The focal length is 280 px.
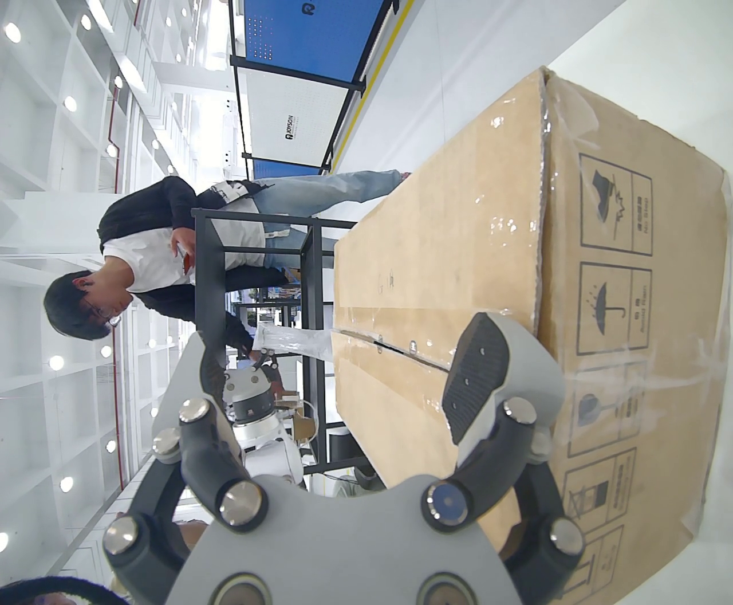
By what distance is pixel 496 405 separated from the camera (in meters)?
0.077

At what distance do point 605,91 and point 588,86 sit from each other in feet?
0.059

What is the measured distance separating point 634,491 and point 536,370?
0.112 m

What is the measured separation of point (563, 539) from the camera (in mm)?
61

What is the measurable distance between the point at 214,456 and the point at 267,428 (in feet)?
1.305

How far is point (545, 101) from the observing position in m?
0.103

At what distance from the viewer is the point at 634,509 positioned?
4.68 inches

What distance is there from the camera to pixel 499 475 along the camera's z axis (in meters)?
0.064

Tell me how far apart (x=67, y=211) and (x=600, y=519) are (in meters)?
4.406

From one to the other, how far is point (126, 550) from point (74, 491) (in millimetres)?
5411

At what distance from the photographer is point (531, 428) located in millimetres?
72

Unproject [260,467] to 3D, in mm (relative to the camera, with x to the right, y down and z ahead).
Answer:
(-138, 243, 406)

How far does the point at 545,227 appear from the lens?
0.109m

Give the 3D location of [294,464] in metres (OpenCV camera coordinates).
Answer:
(-0.093, 0.252, 0.429)

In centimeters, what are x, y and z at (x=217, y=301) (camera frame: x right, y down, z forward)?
(-43.9, 0.2, 88.5)

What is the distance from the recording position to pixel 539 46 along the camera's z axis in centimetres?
81.2

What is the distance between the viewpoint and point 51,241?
2870 millimetres

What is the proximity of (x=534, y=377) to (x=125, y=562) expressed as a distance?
4.38 inches
